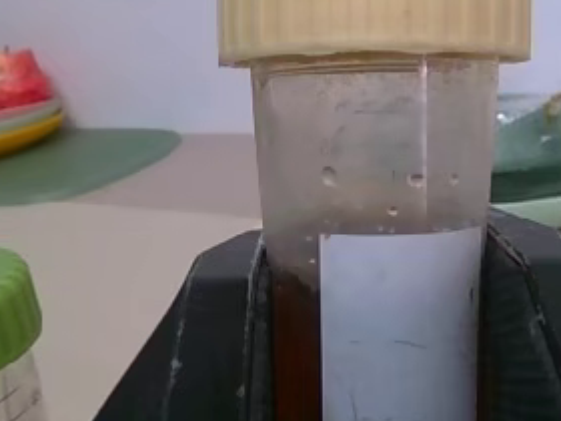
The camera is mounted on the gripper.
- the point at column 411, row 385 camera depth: 7.7cm
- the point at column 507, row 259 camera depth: 7.8cm
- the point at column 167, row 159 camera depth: 67.0cm
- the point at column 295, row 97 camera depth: 7.7cm
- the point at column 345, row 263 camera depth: 7.5cm
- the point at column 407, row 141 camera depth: 7.4cm
